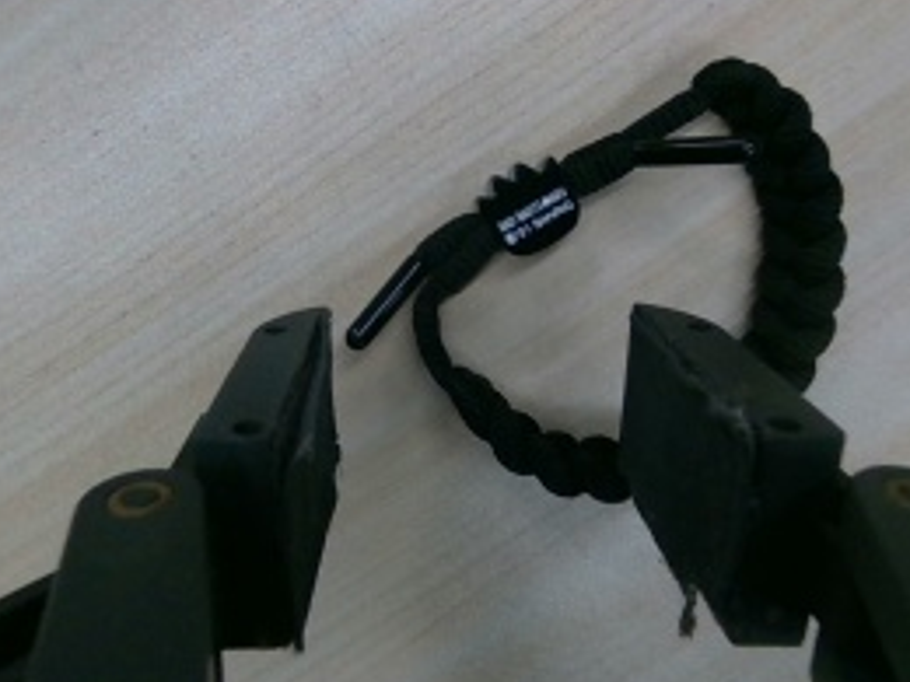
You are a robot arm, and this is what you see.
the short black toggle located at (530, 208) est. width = 1.3 centimeters
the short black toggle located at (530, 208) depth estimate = 12.5 centimeters
